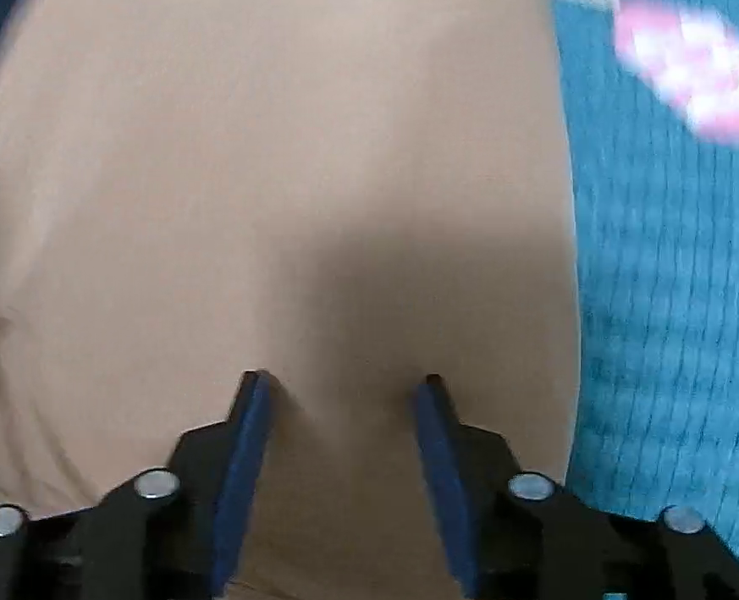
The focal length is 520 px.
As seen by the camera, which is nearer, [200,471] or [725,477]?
[200,471]

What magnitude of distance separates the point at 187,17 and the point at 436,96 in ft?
0.335

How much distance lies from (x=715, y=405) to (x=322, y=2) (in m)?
0.206

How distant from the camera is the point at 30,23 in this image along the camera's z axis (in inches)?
7.45

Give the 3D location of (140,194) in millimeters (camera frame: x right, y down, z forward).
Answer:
(-78, -35, 163)

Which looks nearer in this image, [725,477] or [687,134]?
[725,477]

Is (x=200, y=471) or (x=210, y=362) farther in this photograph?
(x=210, y=362)

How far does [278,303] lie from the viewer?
0.492 feet

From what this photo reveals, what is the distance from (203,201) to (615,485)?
17.6cm

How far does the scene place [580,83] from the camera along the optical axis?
0.204m

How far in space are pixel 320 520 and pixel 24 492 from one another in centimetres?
12.3

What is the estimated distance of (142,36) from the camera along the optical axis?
0.561 feet

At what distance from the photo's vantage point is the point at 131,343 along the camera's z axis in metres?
0.159

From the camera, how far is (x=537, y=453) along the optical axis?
0.138m

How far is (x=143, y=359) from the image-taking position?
157 mm

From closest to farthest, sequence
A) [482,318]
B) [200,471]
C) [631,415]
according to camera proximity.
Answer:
[200,471] < [482,318] < [631,415]

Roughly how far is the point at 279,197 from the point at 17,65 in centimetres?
16.2

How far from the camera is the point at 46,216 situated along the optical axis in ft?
0.559

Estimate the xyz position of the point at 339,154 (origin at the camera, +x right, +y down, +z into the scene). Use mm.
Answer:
(-9, -43, 151)

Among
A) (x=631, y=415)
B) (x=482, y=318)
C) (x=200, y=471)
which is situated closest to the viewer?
(x=200, y=471)

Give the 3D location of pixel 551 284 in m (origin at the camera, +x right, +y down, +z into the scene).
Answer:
(0.052, -0.004, 0.144)

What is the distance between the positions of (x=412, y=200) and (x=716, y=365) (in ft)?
0.440

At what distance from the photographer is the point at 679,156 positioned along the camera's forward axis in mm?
185
